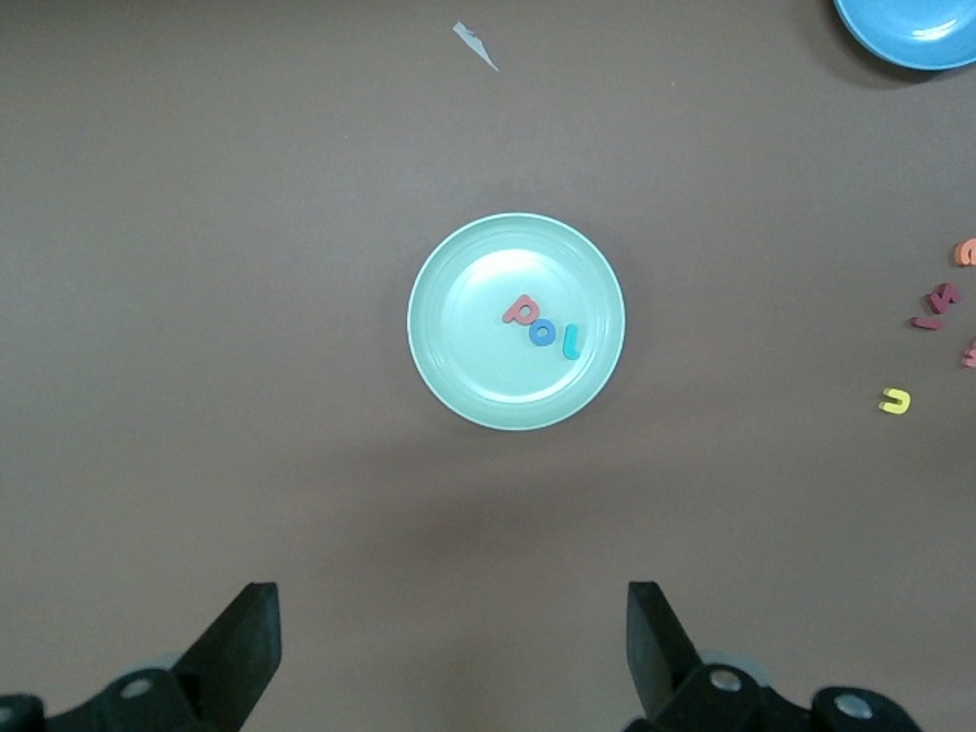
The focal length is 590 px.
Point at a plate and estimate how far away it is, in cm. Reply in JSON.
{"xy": [516, 301], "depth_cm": 55.2}
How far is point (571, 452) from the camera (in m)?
0.579
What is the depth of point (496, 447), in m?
0.577
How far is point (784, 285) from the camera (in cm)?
56.4
